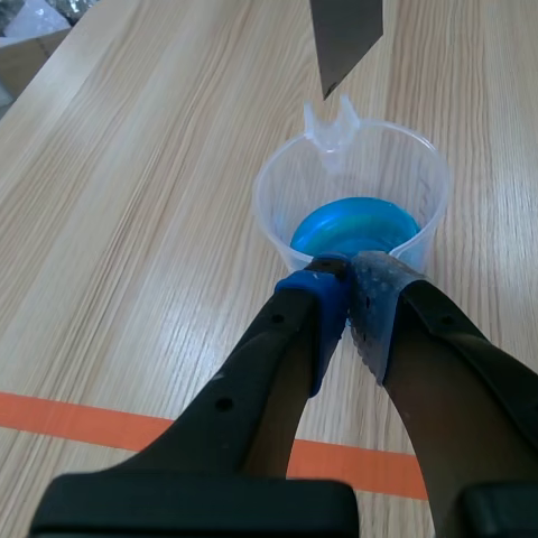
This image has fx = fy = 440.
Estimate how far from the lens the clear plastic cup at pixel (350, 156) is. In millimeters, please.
243 millimeters.
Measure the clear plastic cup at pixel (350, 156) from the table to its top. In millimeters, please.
87 millimeters.
